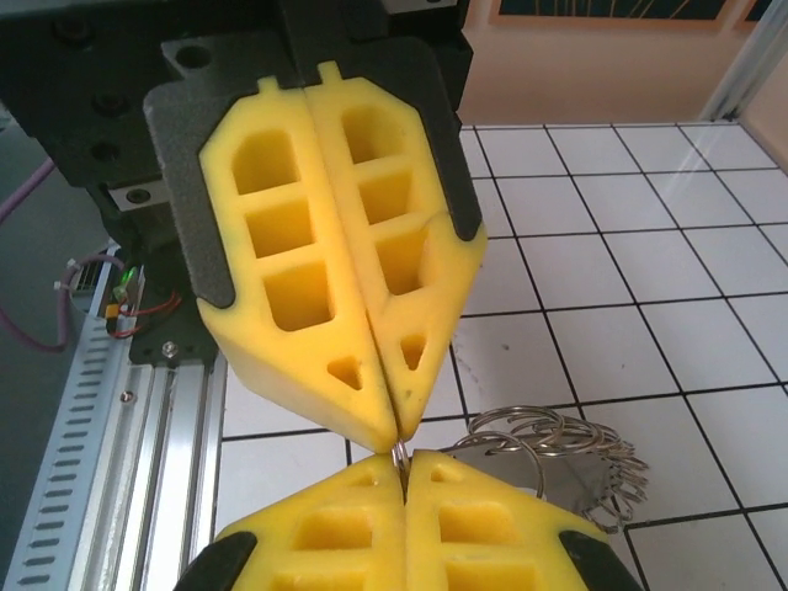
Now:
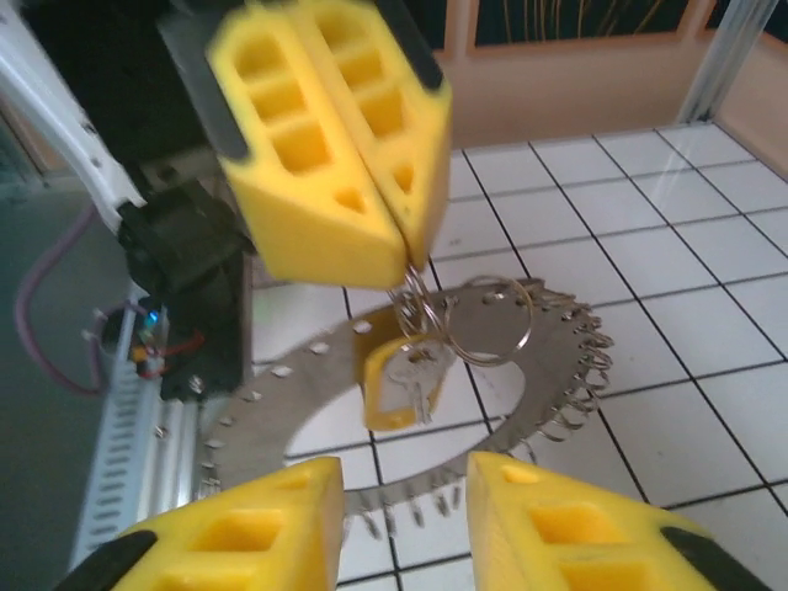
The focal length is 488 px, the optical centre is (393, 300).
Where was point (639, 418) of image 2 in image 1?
[623, 429]
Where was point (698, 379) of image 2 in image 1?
[688, 395]
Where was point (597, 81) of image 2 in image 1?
[624, 66]
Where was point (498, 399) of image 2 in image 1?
[480, 395]
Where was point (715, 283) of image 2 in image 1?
[719, 295]
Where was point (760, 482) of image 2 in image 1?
[737, 506]
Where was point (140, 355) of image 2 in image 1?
[112, 311]
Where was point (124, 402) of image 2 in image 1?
[92, 359]
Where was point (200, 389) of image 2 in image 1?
[171, 354]
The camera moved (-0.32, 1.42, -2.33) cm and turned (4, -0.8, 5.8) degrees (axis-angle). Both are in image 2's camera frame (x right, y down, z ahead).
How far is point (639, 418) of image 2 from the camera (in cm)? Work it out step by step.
In image 1: (623, 429)
Lens distortion: small
Without the rotation = (623, 429) rotated by (-4, 0.8, -5.8) degrees = (650, 442)
Disparity in y = 442 - 418 = 24 px
Pixels from centre = 442 - 300 = 142 px
Depth = (focal length · move down - pixels from centre · move ahead) / disparity = (488 · 1.42 - 142 · (-2.33)) / 24 = (692.96 - (-330.86)) / 24 = 1023.82 / 24 = 42.7 cm
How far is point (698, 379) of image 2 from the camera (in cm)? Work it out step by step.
In image 1: (688, 395)
Lens distortion: small
Without the rotation = (688, 395) rotated by (-4, 0.8, -5.8) degrees = (712, 400)
Disparity in y = 400 - 379 = 21 px
Pixels from centre = 400 - 300 = 100 px
Depth = (focal length · move down - pixels from centre · move ahead) / disparity = (488 · 1.42 - 100 · (-2.33)) / 21 = (692.96 - (-233)) / 21 = 925.96 / 21 = 44.1 cm
